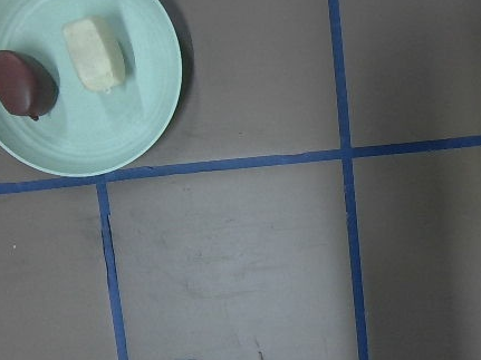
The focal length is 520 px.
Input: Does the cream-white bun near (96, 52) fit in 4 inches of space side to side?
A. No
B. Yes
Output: B. Yes
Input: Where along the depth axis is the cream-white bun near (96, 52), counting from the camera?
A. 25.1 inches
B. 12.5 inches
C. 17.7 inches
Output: C. 17.7 inches
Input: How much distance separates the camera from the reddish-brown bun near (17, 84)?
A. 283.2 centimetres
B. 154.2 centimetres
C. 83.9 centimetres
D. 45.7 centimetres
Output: D. 45.7 centimetres
